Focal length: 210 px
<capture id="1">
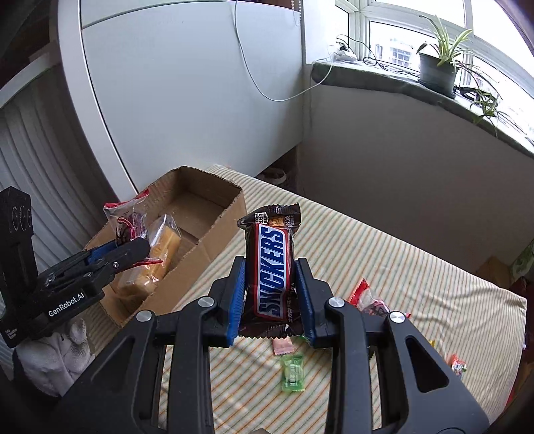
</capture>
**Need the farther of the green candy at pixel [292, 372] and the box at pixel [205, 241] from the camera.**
The farther one is the box.

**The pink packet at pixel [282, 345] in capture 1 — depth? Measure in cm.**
20.2 cm or so.

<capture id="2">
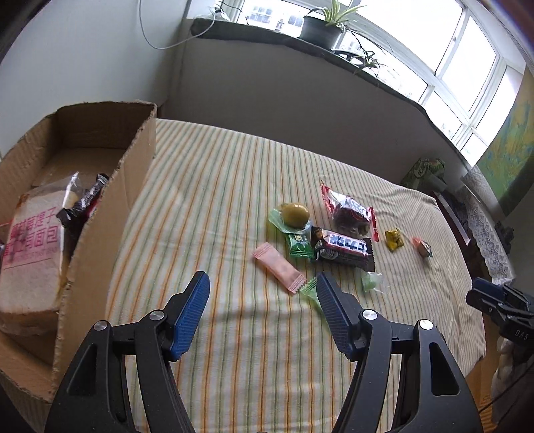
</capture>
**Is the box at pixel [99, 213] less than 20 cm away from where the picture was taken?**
Yes

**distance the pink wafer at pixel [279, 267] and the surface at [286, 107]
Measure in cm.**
About 63.2 cm apart.

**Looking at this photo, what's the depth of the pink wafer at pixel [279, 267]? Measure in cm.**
16.8 cm.

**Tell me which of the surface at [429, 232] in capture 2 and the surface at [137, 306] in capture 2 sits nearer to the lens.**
The surface at [137, 306] in capture 2, it seems.

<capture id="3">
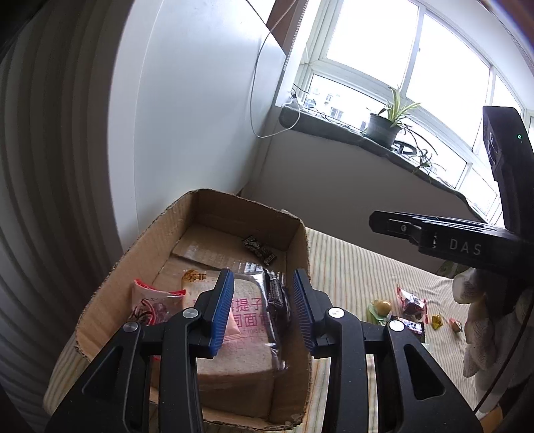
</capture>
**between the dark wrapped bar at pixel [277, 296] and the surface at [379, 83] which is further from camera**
The surface at [379, 83] sits farther back.

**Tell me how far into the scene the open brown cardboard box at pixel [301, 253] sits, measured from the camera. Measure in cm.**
Depth: 24.6 cm.

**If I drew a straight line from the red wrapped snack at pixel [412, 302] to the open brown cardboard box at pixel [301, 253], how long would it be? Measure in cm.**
About 21.7 cm apart.

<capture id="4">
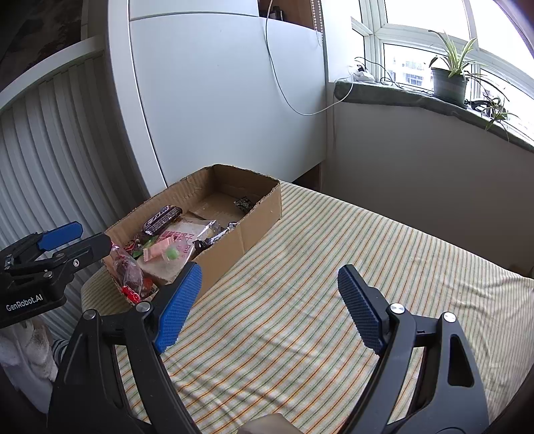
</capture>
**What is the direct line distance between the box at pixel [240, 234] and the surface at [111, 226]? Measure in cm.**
I'd say 20.8 cm.

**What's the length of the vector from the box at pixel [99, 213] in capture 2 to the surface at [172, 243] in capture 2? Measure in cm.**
Straight line: 7.3 cm.

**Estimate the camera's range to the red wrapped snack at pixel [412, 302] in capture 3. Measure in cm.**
About 25.0 cm.

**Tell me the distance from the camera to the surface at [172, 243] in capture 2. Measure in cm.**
It's 15.5 cm away.

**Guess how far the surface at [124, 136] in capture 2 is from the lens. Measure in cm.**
Approximately 18.5 cm.

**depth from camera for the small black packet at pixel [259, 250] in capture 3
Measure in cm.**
The depth is 28.3 cm.

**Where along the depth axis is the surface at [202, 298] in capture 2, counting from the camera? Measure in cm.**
The camera is 10.1 cm from the surface at [202, 298] in capture 2.

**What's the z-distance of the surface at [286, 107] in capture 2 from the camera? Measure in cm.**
Roughly 62.6 cm from the viewpoint.

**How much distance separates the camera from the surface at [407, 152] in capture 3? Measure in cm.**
Approximately 101.6 cm.

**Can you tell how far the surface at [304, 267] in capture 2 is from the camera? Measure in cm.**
Somewhere near 18.0 cm.

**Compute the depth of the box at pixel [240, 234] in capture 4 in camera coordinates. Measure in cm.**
That's 24.6 cm.

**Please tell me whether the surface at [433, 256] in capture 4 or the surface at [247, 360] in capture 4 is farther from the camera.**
It's the surface at [433, 256] in capture 4.

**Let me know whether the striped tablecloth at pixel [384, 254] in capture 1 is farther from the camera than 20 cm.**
Yes

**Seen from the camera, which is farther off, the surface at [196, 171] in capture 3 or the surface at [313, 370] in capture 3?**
It's the surface at [196, 171] in capture 3.

